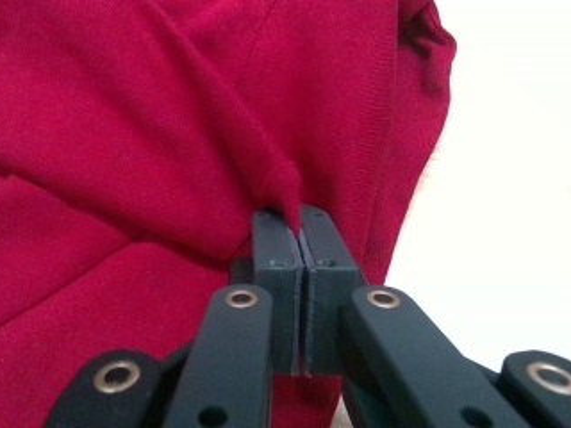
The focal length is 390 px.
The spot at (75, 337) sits 109 millimetres from the camera.
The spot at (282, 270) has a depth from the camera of 80 millimetres.
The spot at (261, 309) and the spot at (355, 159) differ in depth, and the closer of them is the spot at (261, 309).
